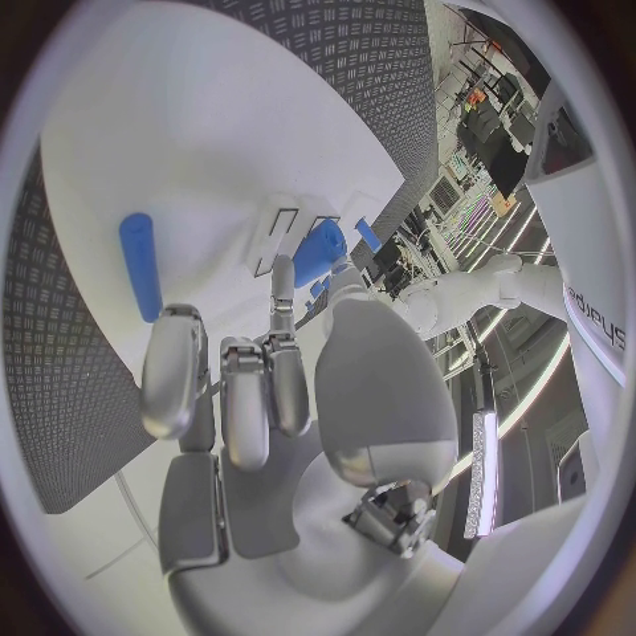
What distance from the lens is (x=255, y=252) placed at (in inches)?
4.83

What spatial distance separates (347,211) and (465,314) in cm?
35.5

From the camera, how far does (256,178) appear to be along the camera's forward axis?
0.085 meters

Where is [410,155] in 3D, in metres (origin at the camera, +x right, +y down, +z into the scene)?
(0.148, -0.194, 0.202)

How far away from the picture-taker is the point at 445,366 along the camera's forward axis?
2175 millimetres

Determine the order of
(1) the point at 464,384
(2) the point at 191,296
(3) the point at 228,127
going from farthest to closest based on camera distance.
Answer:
(1) the point at 464,384 > (2) the point at 191,296 > (3) the point at 228,127

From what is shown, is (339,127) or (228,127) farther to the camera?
(339,127)

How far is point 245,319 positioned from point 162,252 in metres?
0.147

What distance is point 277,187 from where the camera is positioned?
0.100m

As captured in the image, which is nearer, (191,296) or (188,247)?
(188,247)

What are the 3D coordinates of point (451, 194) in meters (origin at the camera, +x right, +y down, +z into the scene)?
(1.721, -1.218, 1.604)

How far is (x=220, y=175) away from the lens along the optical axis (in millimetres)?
69

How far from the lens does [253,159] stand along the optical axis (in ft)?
0.246

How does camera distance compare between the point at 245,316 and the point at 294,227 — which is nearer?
the point at 294,227

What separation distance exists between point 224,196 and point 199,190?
1.5 cm

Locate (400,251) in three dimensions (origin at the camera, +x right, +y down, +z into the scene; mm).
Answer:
(913, -543, 1653)

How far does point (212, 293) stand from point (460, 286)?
1.557 feet

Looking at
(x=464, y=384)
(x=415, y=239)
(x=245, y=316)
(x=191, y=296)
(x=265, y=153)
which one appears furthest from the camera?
(x=464, y=384)

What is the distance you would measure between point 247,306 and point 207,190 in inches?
5.14

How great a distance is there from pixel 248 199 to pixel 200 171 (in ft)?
0.113

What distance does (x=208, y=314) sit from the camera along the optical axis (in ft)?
0.479

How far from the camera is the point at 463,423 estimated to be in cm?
164.6

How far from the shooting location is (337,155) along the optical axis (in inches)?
4.46
